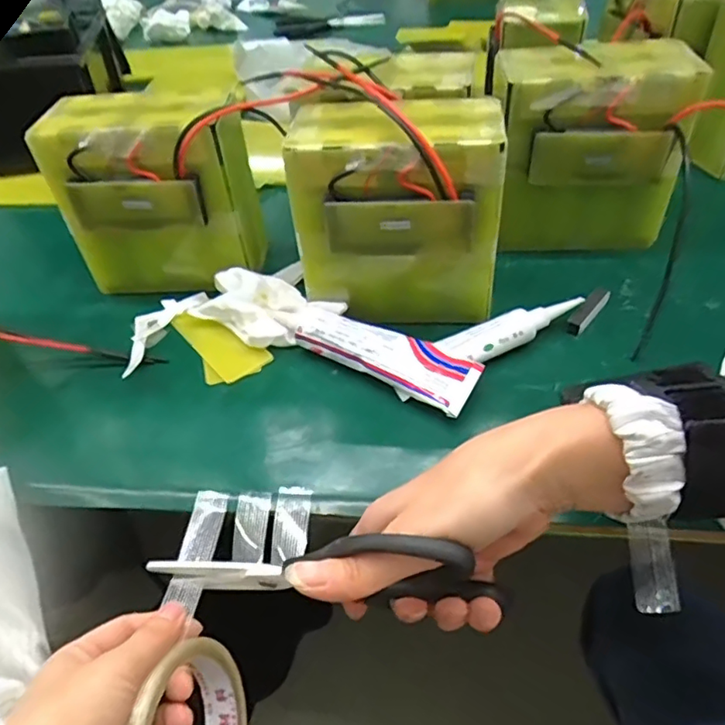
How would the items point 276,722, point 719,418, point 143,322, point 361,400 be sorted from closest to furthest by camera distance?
point 719,418, point 361,400, point 143,322, point 276,722

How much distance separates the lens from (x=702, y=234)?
0.474 metres

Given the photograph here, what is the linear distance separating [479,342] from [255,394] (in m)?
0.161

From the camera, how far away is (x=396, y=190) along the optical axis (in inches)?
14.46

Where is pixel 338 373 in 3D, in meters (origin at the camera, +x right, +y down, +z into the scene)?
(-0.018, 0.008, 0.413)

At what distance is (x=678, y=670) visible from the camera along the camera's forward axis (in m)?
0.462

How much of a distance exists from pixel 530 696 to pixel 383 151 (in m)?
0.834

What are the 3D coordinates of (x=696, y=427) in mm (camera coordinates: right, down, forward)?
(125, 24, 215)

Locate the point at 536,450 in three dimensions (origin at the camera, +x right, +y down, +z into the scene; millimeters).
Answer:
(69, 35, 228)

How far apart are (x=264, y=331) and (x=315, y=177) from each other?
0.119m

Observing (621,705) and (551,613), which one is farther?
(551,613)

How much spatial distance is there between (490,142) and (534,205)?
13.8cm

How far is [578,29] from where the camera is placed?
1.583 feet

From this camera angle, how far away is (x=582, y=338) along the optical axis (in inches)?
16.43

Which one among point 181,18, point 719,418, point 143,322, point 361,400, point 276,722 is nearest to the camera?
point 719,418

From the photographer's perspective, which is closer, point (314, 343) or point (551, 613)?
point (314, 343)

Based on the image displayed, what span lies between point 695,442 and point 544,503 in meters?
0.061

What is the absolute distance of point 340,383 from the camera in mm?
408

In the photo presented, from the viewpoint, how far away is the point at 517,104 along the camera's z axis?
411 mm

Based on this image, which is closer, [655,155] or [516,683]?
[655,155]

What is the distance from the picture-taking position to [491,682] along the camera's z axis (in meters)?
0.869

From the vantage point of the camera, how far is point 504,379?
39.9 centimetres

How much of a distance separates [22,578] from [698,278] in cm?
50.9
